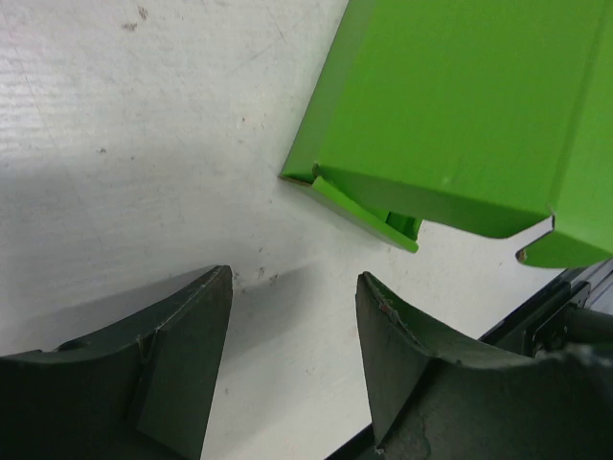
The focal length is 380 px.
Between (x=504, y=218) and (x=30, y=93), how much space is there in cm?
14.6

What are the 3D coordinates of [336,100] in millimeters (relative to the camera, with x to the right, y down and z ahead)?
(13, -52, 147)

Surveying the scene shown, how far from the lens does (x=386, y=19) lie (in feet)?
0.48

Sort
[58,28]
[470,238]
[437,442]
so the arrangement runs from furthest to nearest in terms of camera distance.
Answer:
1. [470,238]
2. [58,28]
3. [437,442]

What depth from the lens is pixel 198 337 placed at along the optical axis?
0.11 meters

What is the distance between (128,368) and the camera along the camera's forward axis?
6.6 cm

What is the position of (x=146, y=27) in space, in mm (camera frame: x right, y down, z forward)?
(-51, -67, 121)

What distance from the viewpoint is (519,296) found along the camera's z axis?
0.36 metres

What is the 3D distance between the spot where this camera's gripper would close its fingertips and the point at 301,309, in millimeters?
36

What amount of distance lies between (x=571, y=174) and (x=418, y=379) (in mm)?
87

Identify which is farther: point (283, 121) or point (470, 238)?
point (470, 238)

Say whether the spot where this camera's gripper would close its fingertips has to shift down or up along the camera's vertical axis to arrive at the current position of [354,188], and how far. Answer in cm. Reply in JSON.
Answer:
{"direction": "up", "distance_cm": 3.5}

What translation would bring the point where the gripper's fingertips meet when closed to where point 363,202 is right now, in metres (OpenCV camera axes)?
(0.029, -0.030, 0.007)

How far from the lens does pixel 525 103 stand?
0.395ft

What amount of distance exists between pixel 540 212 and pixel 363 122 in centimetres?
6.6

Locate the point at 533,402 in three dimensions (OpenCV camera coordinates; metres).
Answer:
(0.024, 0.017, 0.038)

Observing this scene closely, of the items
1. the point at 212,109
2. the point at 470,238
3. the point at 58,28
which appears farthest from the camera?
the point at 470,238

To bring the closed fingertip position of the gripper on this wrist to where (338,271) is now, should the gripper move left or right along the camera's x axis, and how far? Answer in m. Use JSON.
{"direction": "right", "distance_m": 0.022}

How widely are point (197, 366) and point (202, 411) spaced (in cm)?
1.7

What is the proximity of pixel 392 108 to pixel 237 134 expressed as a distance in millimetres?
59

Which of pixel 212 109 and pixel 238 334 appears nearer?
pixel 212 109

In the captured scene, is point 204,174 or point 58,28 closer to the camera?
point 58,28

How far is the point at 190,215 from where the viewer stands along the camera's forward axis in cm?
13.9

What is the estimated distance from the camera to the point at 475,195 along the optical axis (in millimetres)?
118

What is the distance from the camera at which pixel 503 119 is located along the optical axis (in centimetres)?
12.1

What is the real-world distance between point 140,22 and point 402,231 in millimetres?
141

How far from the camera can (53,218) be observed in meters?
0.11
